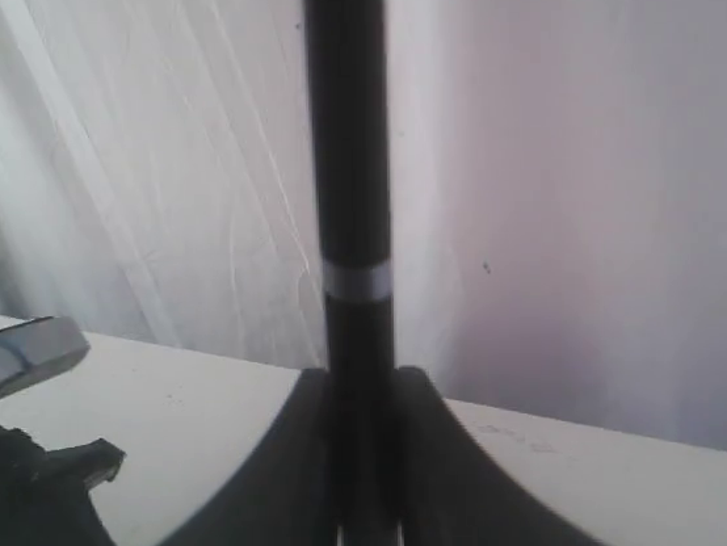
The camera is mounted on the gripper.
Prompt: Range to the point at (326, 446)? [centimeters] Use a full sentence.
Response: From the viewpoint of this photo, the point at (326, 446) is 9.5 centimeters away.

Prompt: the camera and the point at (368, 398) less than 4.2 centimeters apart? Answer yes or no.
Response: No

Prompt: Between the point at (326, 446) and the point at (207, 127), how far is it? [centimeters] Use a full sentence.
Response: The 3D distance between the point at (207, 127) and the point at (326, 446) comes to 72.7 centimeters.

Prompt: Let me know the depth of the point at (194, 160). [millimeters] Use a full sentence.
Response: The z-distance from the camera to the point at (194, 160) is 814 millimeters.

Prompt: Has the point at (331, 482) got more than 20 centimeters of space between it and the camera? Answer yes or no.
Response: No

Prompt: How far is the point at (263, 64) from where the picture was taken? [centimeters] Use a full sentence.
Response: The distance from the camera to the point at (263, 64) is 67.4 centimeters.

